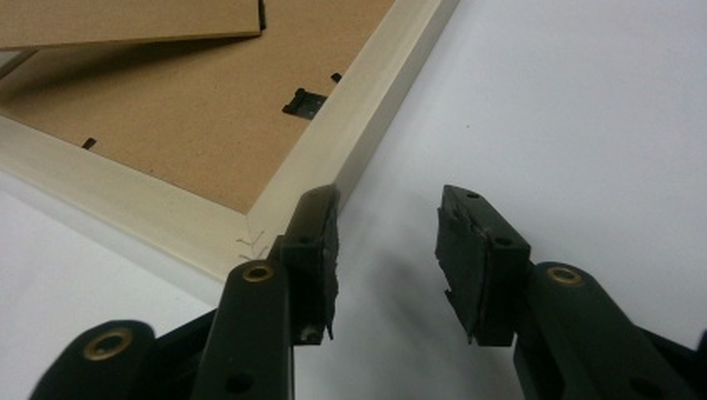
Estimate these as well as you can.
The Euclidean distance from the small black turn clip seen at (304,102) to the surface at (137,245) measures 9.1 cm.
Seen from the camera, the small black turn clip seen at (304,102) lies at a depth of 15.9 cm.
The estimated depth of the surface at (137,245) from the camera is 14.6 cm.
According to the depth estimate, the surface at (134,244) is 14.7 cm from the camera.
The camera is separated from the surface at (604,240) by 11.7 cm.
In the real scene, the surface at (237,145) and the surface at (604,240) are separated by 13.9 cm, point to point.
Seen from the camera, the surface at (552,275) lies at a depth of 6.7 cm.
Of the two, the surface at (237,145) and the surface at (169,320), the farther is the surface at (237,145).
